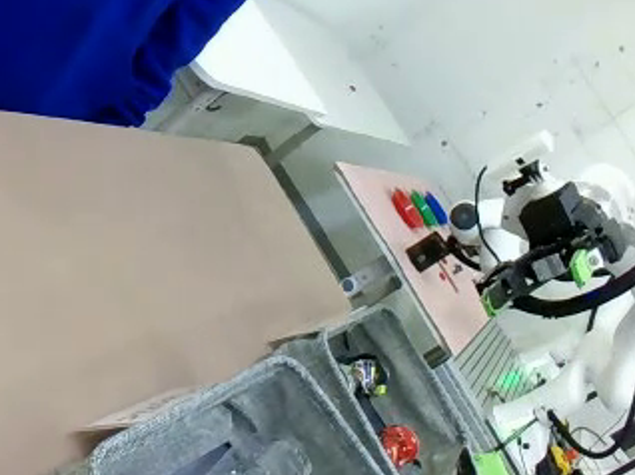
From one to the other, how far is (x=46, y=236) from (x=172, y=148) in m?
0.32

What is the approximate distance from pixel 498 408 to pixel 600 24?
1981 mm

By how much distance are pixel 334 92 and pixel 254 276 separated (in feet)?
5.58

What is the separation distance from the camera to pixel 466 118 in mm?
3428

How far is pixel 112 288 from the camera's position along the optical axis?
0.62 meters

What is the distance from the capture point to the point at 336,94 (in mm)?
2472

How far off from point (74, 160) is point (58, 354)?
24.2 centimetres

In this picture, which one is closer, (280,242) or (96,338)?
(96,338)

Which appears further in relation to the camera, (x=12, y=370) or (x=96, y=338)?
(x=96, y=338)

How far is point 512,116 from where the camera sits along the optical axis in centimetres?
332.4

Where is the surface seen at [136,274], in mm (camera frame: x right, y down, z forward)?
(-168, 34, 660)

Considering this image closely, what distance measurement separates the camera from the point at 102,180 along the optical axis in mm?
707

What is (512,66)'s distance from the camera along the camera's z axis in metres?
3.31

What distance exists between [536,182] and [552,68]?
2738mm

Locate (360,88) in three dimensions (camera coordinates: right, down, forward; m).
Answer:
(0.184, -0.614, 2.953)

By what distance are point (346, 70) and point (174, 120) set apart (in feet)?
5.01

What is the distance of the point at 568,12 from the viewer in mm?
3189

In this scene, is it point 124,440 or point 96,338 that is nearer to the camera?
point 124,440

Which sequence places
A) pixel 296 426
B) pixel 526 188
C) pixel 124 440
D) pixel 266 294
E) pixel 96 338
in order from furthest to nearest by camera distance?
pixel 266 294 → pixel 526 188 → pixel 296 426 → pixel 96 338 → pixel 124 440

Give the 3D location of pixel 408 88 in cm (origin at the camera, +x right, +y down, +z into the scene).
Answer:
(46.1, -74.4, 356.5)

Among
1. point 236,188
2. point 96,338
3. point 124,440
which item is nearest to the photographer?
point 124,440

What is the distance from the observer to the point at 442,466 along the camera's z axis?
0.89 m

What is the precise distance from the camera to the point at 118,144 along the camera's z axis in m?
0.78
